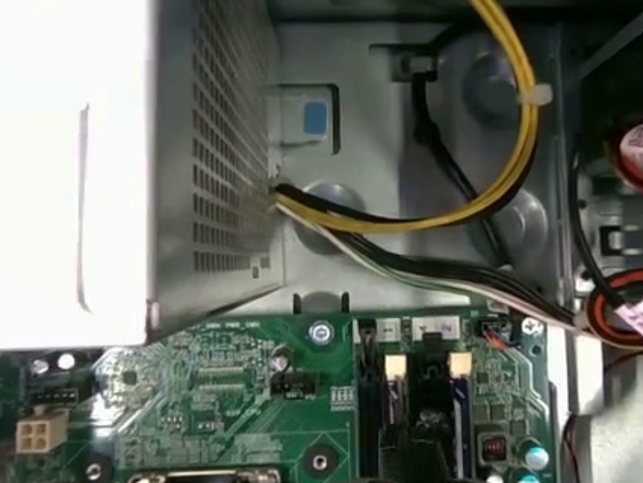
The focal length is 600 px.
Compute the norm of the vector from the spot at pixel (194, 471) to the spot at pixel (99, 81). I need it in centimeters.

~16.9 cm

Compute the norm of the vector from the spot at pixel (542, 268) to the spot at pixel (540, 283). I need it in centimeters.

~0.6 cm

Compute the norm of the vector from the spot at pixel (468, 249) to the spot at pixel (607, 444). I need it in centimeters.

~9.0 cm

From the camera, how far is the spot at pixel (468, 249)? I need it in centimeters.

~21.8 cm

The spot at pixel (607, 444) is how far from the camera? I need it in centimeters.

~21.9 cm

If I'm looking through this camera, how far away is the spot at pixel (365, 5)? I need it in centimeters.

~21.0 cm

